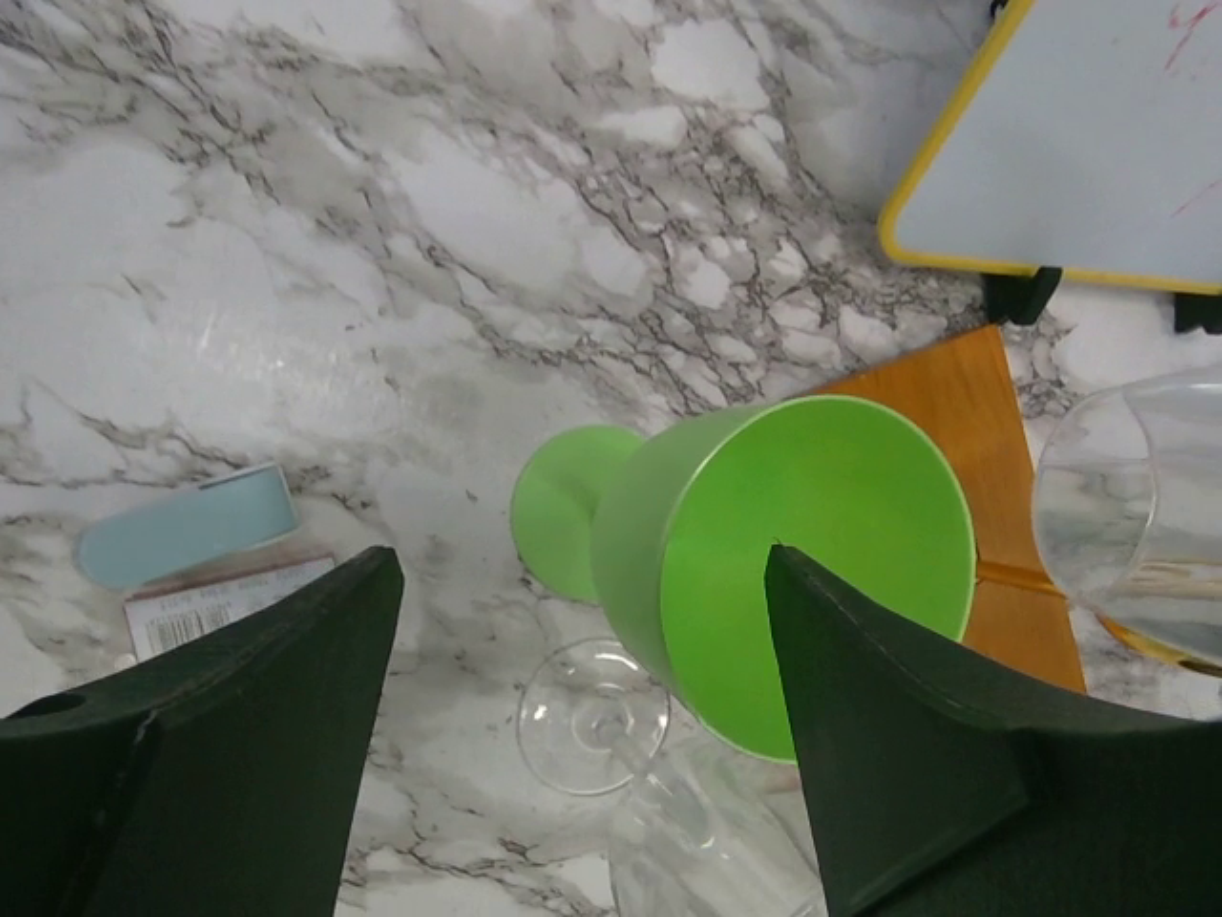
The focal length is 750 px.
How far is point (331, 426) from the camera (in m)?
0.284
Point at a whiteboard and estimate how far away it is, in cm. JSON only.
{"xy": [1072, 157], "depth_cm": 31.4}
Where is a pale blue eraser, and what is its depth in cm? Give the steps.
Location: (210, 520)
Endpoints: (172, 494), (195, 565)
Size in the image = √((195 - 172)² + (565 - 494)²) = 75 px
Physical size ≈ 2.3 cm
Distance = focal length · physical size / size in the image = 750 · 2.3 / 75 = 23.0 cm
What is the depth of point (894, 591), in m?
0.198
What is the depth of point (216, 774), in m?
0.080
